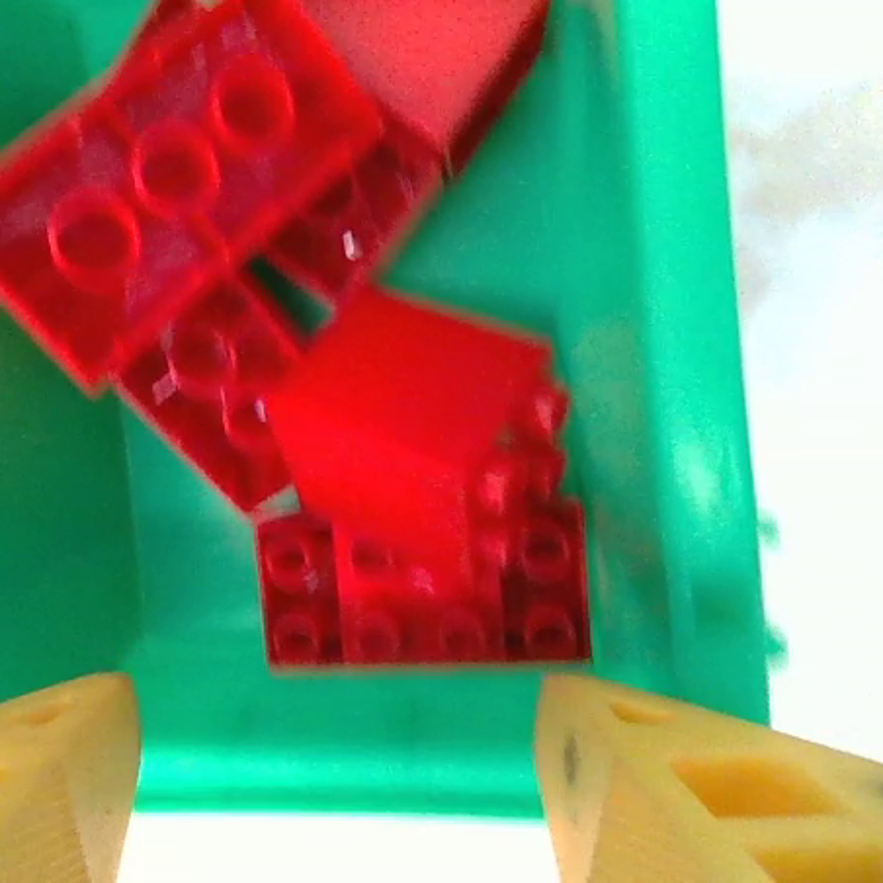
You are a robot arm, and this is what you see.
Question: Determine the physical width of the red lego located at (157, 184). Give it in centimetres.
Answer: 3.3

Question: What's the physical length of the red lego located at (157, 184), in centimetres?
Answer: 6.4

